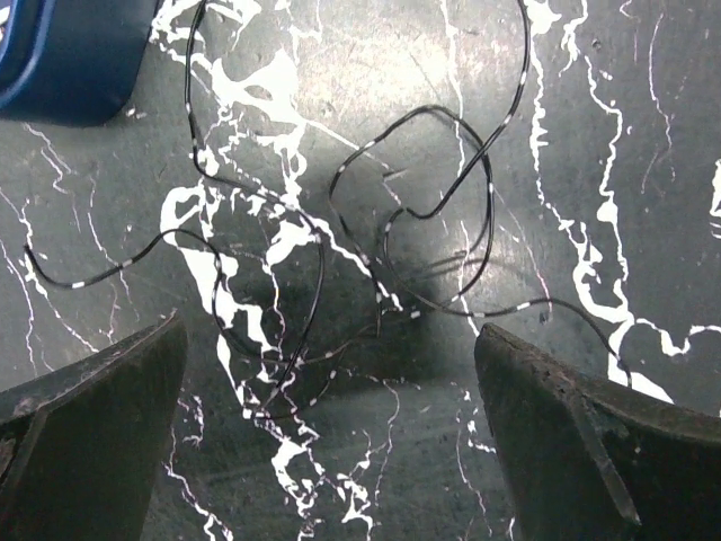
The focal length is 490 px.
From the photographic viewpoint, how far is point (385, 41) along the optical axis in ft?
0.516

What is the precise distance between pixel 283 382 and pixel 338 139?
0.091m

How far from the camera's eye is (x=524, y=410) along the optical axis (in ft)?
0.372

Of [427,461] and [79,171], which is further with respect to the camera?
[427,461]

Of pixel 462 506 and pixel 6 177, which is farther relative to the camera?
pixel 462 506

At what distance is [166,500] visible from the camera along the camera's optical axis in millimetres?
191

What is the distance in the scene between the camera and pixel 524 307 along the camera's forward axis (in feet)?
0.594

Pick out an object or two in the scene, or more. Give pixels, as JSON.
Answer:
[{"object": "loose black cable", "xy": [361, 250]}]

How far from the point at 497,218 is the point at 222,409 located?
12.4cm

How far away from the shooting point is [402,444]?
7.53 inches

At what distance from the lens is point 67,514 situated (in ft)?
0.268

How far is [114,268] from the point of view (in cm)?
16.9

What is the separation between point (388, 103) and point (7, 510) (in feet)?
0.473

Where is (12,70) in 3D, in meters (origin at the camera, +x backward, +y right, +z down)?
(-0.102, -0.076, -0.044)

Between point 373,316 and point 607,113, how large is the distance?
10.5 cm

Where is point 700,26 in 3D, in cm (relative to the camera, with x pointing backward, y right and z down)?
(-16.2, 11.0, -7.9)

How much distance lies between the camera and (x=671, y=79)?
166 millimetres
